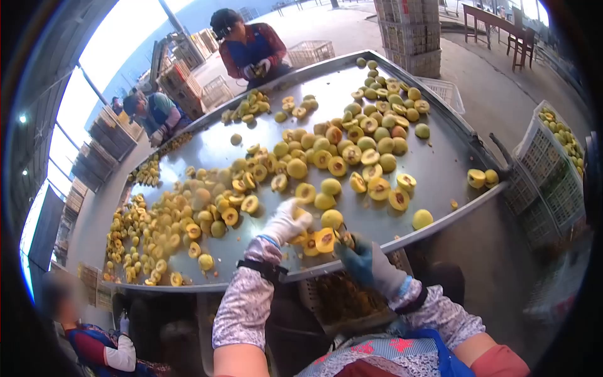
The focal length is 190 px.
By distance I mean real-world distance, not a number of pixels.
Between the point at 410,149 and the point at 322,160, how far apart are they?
29.7 cm

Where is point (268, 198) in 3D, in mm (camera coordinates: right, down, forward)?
(-124, 59, 651)

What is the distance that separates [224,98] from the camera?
1560 millimetres

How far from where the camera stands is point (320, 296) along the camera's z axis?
0.634 m

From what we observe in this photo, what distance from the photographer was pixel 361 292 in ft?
1.805

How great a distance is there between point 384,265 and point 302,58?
198.1cm

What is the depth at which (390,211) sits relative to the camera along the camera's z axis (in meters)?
0.496

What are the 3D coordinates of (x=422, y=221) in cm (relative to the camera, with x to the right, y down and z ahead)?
(29.8, 10.1, 41.4)

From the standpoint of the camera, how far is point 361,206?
53.8 centimetres

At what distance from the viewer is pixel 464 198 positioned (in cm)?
42.3

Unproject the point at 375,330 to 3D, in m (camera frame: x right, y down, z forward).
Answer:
(0.190, 0.401, 0.377)

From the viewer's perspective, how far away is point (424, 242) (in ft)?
2.099

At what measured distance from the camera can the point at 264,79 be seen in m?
1.131

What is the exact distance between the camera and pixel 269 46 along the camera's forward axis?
964mm
